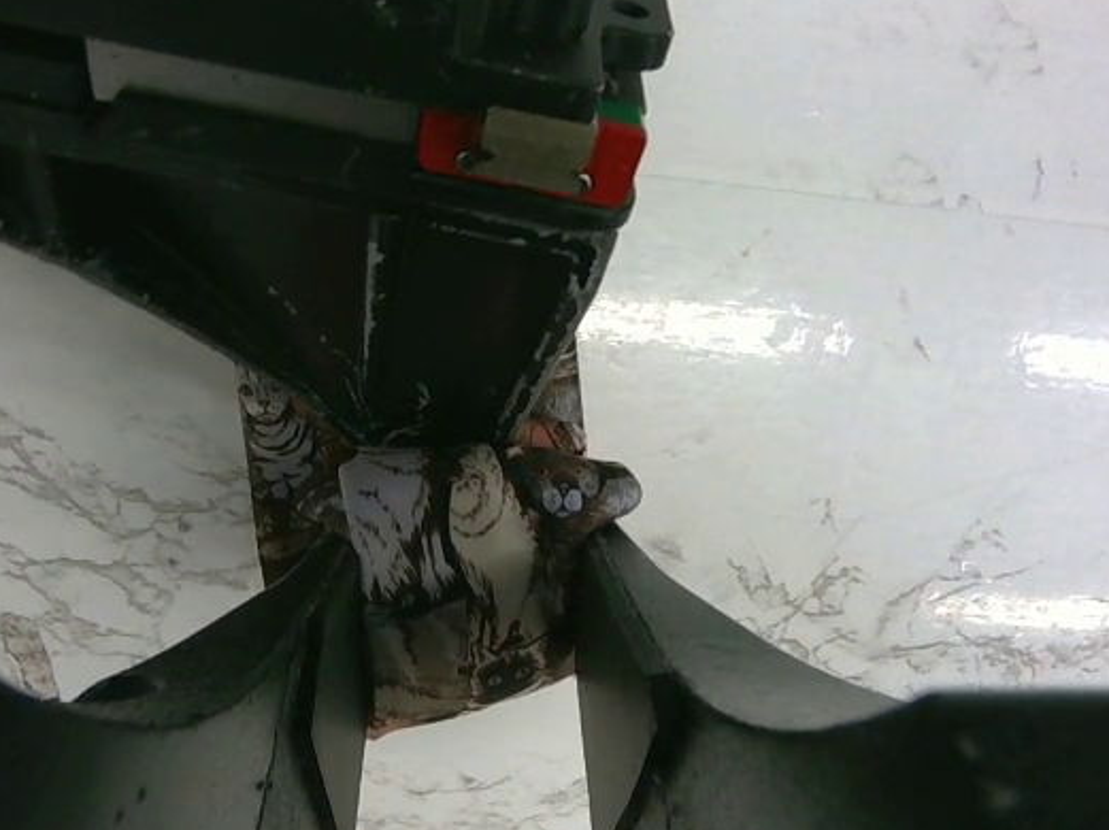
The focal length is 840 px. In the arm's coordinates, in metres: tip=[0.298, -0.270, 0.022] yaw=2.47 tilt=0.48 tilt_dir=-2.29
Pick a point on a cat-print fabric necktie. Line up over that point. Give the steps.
Cat-print fabric necktie: pixel (467, 535)
Going straight down, the gripper lands at: (473, 521)
Offset right in the picture ≈ -0.001 m
Offset up in the picture ≈ 0.014 m
Picture right, in the arm's axes = (cos(yaw), sin(yaw)) = (cos(2.47), sin(2.47)) = (-0.783, 0.622)
Picture up, in the arm's axes = (-sin(yaw), cos(yaw)) = (-0.622, -0.783)
Move = offset right × picture right + offset up × picture up = -0.001 × (-0.783, 0.622) + 0.014 × (-0.622, -0.783) = (-0.008, -0.012) m
Goal = tip + move = (0.298, -0.270) + (-0.008, -0.012) = (0.290, -0.282) m
Length of the move = √((-0.008)² + (-0.012)²) = 0.014 m
Lined up before the move (within 0.02 m)? 0.014 < 0.02, so yes
